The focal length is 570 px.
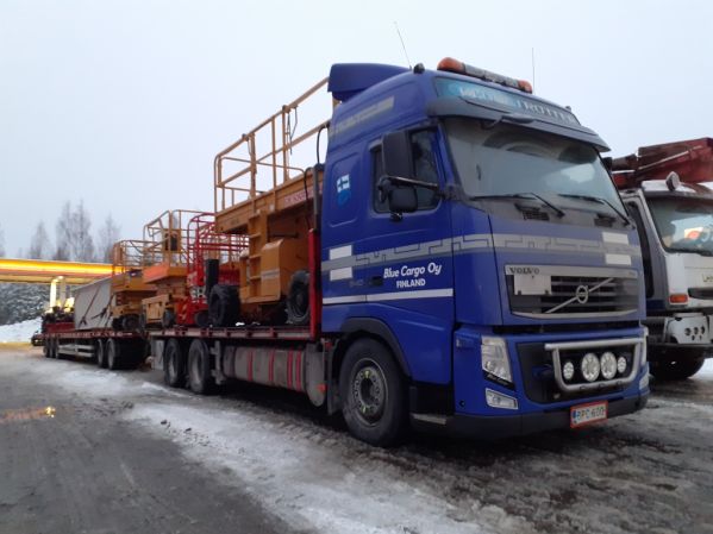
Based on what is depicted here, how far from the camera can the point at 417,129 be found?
15.9 ft

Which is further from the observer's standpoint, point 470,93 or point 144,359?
point 144,359

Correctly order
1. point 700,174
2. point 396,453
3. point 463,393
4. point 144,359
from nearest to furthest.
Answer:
point 463,393, point 396,453, point 700,174, point 144,359

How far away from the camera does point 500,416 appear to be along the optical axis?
4.20 m

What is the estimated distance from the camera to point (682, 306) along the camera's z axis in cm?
761

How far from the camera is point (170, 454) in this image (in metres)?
5.51

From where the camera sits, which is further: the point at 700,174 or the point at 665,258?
the point at 700,174

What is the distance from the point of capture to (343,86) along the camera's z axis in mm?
6156

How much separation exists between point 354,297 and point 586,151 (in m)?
2.63

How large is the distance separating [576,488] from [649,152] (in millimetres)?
7137

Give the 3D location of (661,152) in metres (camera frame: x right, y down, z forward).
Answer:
(5.02, -1.88, 9.41)

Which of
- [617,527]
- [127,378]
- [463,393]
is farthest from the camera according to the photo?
[127,378]

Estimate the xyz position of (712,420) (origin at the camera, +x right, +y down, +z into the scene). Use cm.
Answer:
(388, 167, 623)

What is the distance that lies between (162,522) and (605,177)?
4.80 meters

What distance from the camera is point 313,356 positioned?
6.27 meters

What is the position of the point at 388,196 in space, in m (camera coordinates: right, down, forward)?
(0.26, -0.58, 4.68)

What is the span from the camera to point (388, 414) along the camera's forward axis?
16.5 feet

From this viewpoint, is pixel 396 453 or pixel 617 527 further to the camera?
pixel 396 453

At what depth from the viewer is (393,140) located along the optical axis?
4774 mm

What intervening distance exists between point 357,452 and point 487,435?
4.88 feet

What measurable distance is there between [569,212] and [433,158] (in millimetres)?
1226

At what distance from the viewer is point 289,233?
796cm

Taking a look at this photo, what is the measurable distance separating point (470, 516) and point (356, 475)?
1202 millimetres
